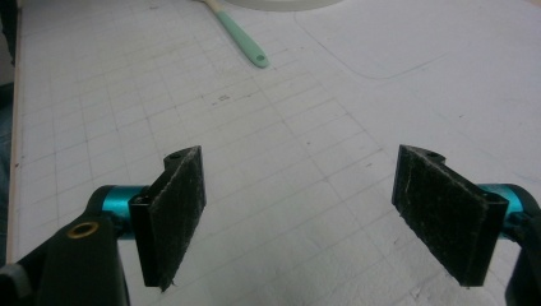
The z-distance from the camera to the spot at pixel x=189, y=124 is 0.218 m.
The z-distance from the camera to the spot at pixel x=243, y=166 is 0.193 m.
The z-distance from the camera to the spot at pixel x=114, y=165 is 0.200 m.
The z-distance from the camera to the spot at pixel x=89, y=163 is 0.202 m.
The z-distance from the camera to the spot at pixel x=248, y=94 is 0.234 m.
